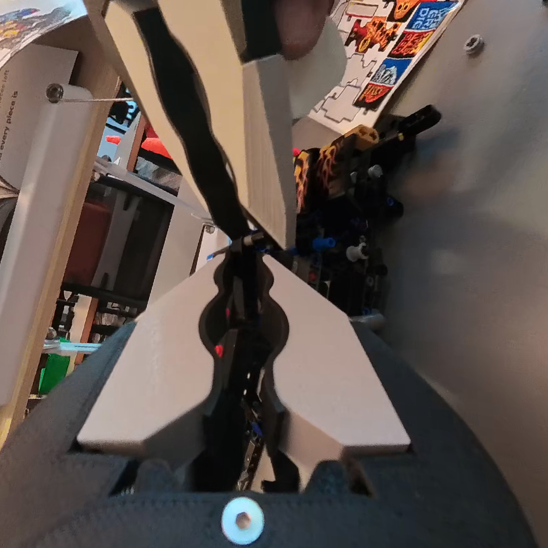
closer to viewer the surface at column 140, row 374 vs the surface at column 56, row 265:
the surface at column 140, row 374
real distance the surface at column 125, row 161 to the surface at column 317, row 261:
167 centimetres
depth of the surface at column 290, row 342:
9 centimetres
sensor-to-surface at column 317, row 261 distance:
16 centimetres
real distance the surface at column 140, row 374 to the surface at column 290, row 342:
4 centimetres
